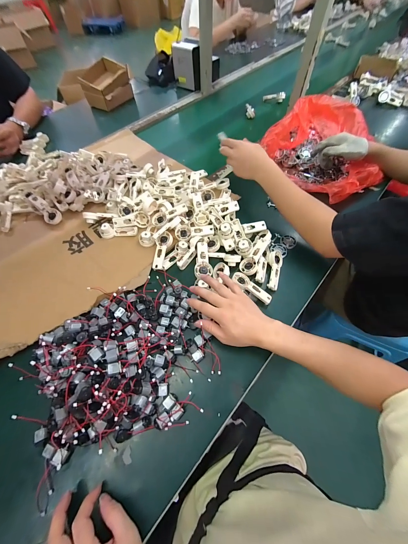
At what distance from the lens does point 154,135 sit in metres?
0.869

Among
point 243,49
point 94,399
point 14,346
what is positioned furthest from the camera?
point 243,49

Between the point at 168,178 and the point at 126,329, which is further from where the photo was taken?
the point at 168,178

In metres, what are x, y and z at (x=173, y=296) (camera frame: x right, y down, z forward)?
(-0.065, 0.051, 0.455)

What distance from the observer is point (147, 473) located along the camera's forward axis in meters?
0.333

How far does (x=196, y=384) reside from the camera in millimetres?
393

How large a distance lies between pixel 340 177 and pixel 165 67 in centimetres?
98.9

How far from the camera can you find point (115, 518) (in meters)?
0.286

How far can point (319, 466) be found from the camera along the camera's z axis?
902 millimetres

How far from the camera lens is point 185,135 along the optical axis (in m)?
0.885

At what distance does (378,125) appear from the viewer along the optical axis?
3.160ft

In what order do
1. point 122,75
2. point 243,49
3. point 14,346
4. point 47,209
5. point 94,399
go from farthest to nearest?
1. point 243,49
2. point 122,75
3. point 47,209
4. point 14,346
5. point 94,399

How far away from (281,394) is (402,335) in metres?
0.631

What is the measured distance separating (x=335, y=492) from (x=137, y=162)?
4.748 ft

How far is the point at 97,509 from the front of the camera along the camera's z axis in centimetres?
29.3

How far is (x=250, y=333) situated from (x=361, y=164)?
0.614m

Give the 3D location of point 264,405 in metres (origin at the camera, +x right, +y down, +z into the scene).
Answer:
(0.300, 0.655, 1.062)

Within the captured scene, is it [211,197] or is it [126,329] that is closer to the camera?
[126,329]

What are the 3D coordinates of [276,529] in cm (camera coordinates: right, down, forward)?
(8.2, 29.0, 24.3)

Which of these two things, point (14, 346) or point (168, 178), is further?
point (168, 178)

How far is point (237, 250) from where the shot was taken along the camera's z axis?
1.673ft

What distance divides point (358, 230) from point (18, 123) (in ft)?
3.857

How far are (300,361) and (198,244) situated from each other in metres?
0.313
